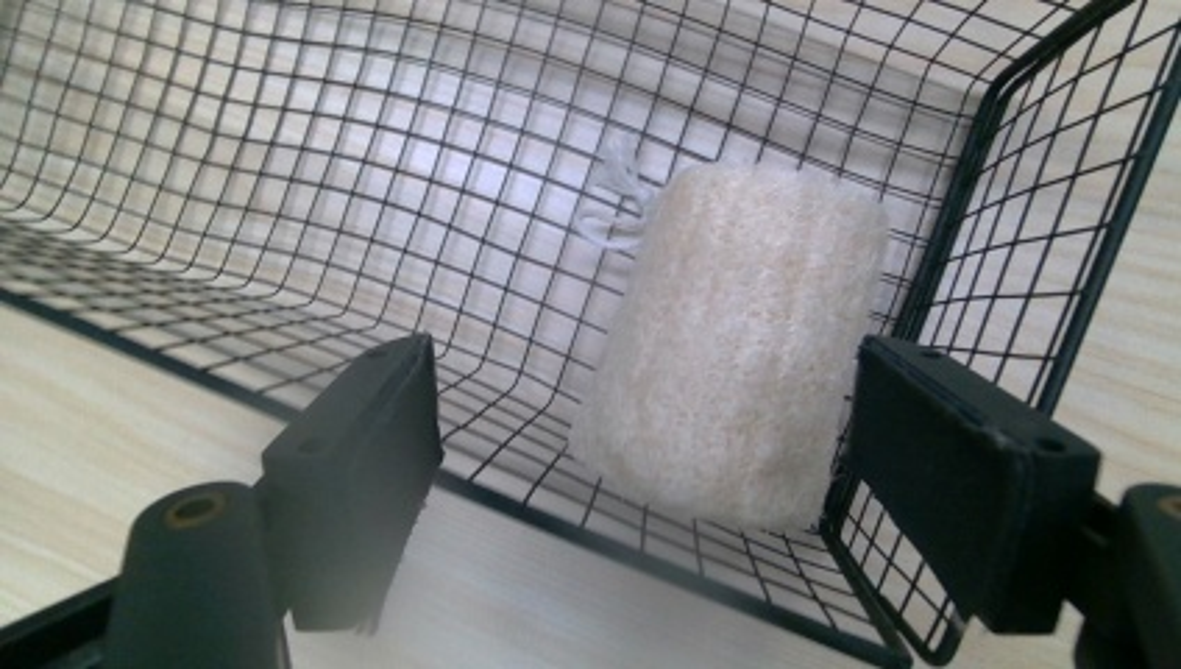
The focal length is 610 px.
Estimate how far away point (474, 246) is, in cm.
20.7
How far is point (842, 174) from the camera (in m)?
0.187
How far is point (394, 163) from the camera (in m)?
0.212
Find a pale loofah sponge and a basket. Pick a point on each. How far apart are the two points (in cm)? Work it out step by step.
Pale loofah sponge: at (706, 422), depth ≈ 13.0 cm
Basket: at (293, 177), depth ≈ 21.8 cm
Gap across the image ≈ 15.2 cm
Depth gap = 21.8 - 13.0 = 8.8 cm
Straight-line distance = sqrt(gap across the image^2 + depth gap^2) = sqrt(15.2^2 + 8.8^2) = 17.6 cm
